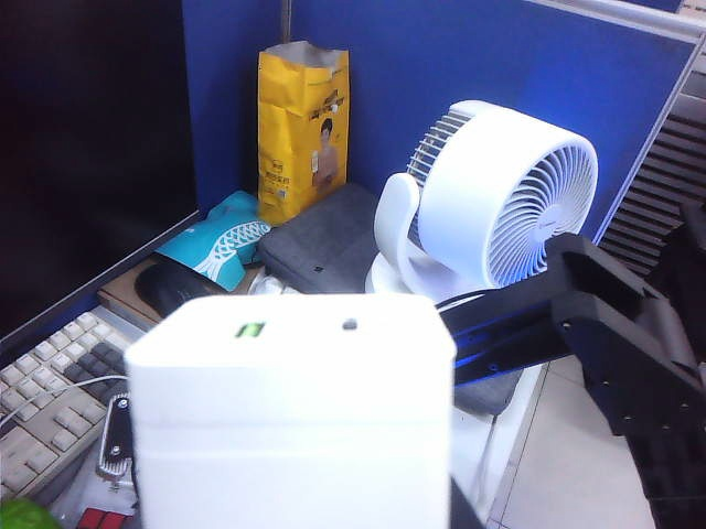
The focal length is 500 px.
Depth estimate for pixel <492, 496>, please. Measure in cm. Format: JSON Answer: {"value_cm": 59.5}
Pixel <108, 144> and pixel <393, 254>: how much farther off is the second one, in cm? Format: JSON Answer: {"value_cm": 13.0}
I want to know how far pixel <445, 33> is from the camera. Measure in cm. Format: JSON Answer: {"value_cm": 74.2}
Between pixel <569, 397> and pixel <429, 137>, what's closest to the camera? Format: JSON Answer: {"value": "pixel <429, 137>"}
Distance between pixel <429, 137> and pixel <393, 254> please
Measure in cm. Format: JSON Answer: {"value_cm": 14.3}
If I'm looking through this camera, how far away is pixel <601, 87>, in cm? Format: JSON Answer: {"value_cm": 68.2}
